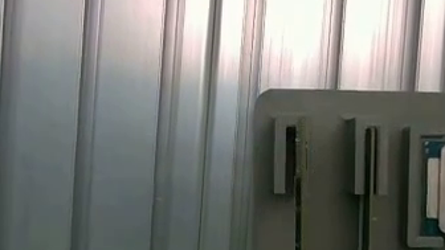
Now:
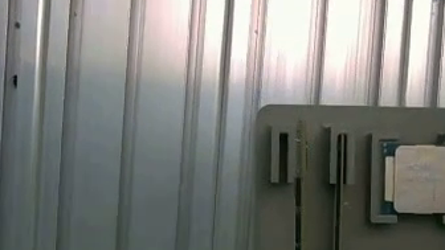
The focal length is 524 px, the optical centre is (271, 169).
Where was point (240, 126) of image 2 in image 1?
[233, 117]
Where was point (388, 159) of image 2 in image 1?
[432, 161]
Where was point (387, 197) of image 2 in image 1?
[429, 213]
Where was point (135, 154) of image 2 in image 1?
[94, 154]
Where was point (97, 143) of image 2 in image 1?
[43, 140]
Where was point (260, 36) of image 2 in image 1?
[260, 0]
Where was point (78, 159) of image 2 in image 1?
[18, 161]
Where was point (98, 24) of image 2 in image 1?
out of view
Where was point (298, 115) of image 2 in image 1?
[309, 104]
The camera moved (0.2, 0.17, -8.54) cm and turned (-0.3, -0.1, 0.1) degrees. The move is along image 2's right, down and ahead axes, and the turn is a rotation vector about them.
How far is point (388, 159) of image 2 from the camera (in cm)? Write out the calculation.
Same point in image 1: (432, 161)
Lens distortion: small
Without the rotation = (432, 161) rotated by (0.3, 0.1, -0.1) degrees = (433, 158)
Shift in x = 433 - 388 = 45 px
Pixels from centre = 433 - 271 = 162 px
Depth = (focal length * move right - pixels from centre * move ahead) / shift = (524 * 0.2 - 162 * (-8.54)) / 45 = (104.8 - (-1383.48)) / 45 = 1488.28 / 45 = 33.1 cm
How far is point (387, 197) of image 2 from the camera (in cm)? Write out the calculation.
Same point in image 1: (429, 213)
Lens distortion: small
Without the rotation = (429, 213) rotated by (0.3, 0.1, -0.1) degrees = (430, 210)
Shift in x = 430 - 387 = 43 px
Pixels from centre = 430 - 271 = 159 px
Depth = (focal length * move right - pixels from centre * move ahead) / shift = (524 * 0.2 - 159 * (-8.54)) / 43 = (104.8 - (-1357.86)) / 43 = 1462.66 / 43 = 34.0 cm
